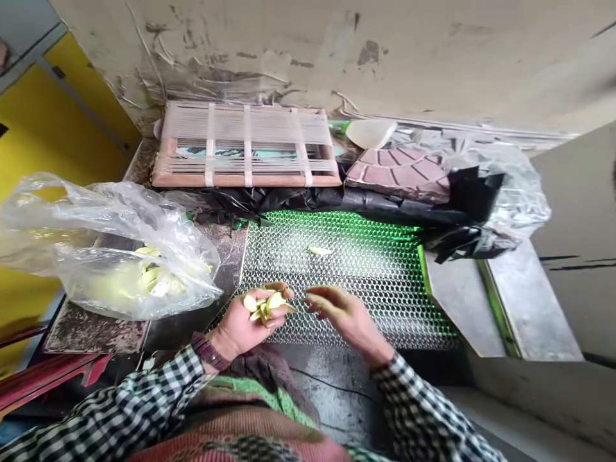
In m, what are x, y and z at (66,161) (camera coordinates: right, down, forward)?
(-1.153, -0.447, 0.791)

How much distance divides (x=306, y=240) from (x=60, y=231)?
0.481m

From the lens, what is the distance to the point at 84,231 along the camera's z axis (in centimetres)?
31.2

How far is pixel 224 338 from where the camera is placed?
259 mm

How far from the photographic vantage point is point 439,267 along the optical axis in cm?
52.4

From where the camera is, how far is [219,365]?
24.6 cm

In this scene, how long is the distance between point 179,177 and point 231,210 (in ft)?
0.353

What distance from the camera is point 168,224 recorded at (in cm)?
30.7

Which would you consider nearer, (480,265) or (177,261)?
(177,261)

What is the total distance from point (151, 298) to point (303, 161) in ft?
1.319

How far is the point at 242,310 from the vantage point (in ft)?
0.931

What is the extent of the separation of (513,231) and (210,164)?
0.590 meters

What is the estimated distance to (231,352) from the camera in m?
0.259

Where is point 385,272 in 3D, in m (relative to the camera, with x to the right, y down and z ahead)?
(0.182, 0.134, 0.529)

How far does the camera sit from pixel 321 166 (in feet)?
1.174

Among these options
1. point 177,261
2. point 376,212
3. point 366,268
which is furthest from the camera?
point 366,268

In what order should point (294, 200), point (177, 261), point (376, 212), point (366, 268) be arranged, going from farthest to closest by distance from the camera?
point (366, 268) → point (376, 212) → point (294, 200) → point (177, 261)

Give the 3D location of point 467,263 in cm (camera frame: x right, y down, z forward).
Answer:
(38.0, 10.8, 56.7)

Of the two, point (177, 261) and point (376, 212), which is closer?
point (177, 261)

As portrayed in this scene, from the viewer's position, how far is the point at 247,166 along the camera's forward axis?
319mm

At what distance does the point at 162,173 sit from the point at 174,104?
18.7 cm

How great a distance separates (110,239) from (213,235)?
0.203 metres
